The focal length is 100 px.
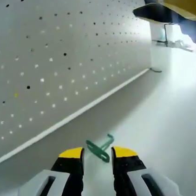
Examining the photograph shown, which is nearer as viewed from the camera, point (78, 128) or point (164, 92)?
point (78, 128)

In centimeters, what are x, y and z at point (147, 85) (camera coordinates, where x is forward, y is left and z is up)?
(26.5, -14.8, 3.7)

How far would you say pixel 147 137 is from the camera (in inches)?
5.33

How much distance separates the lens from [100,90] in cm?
23.0

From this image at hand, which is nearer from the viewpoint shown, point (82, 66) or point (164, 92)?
point (82, 66)

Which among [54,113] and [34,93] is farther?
[54,113]

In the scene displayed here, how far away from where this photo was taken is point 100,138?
0.153m

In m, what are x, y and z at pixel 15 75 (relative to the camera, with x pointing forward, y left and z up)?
(0.106, 0.121, 0.035)

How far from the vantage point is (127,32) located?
0.222m

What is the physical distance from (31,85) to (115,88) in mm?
203

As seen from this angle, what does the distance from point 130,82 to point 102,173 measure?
0.866ft

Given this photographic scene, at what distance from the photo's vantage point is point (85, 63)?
0.595 ft

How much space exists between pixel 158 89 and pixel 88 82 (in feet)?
0.635

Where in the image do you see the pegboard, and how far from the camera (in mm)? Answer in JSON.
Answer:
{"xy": [39, 57], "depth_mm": 123}

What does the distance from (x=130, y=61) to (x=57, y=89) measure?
0.219 m

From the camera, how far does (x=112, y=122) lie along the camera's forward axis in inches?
6.99

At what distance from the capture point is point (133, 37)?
24.7 cm

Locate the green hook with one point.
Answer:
(100, 148)

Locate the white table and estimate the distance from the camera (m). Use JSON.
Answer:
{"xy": [178, 108], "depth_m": 0.165}

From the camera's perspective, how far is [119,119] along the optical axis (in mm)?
180
